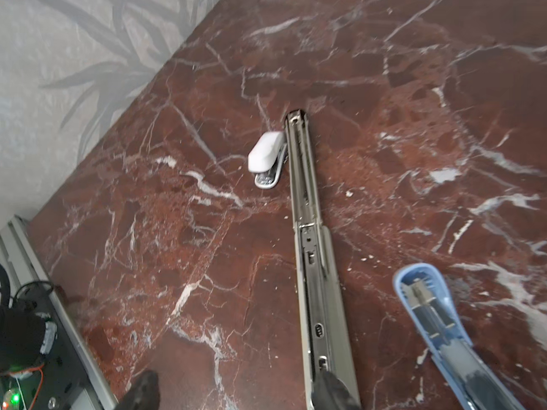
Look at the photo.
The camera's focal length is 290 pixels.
In the wrist camera image, what side-to-side and up-down translation aligns the tool tip with the small white stapler at (267, 158)? Reply in plain English.
About 4.1 cm to the right and 0.5 cm up.

In the approach direction, what's the distance between the fingertips and the small white stapler at (267, 158)? Reply in plain English.
Close to 23.9 cm.

How far must the jaws travel forward to reach the level of the long stapler at (308, 228)? Reply in plain English.
Approx. 16.1 cm.

I'd like the distance from the camera to the blue stapler at (469, 360). Reply in plain English.
It's about 17.7 cm away.

Does the blue stapler at (469, 360) appear on the left or right relative to the tool tip? Reply in plain English.
Right, I think.

